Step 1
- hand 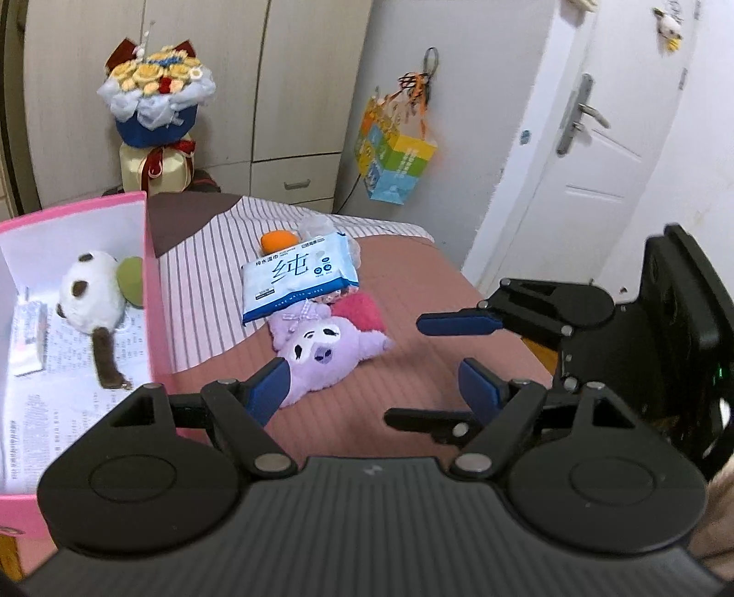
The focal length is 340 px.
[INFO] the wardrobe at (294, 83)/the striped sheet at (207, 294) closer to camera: The striped sheet.
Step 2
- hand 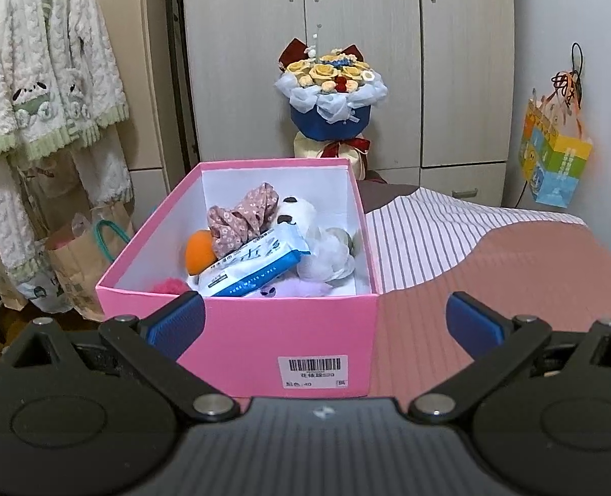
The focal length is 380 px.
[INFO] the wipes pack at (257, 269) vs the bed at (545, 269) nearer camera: The wipes pack.
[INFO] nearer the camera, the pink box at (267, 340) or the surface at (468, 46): The pink box at (267, 340).
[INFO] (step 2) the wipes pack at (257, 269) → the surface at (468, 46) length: 104.7 cm.
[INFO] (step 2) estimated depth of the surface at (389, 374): 31.0 cm.
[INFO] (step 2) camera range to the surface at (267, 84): 101.6 cm.
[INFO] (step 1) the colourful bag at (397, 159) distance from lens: 78.1 cm.
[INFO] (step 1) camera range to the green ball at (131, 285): 27.0 cm.
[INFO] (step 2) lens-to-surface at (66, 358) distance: 7.1 cm.
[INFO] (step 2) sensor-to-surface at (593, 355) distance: 6.8 cm.
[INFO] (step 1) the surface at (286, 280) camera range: 32.9 cm.
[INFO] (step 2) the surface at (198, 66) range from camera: 97.0 cm.
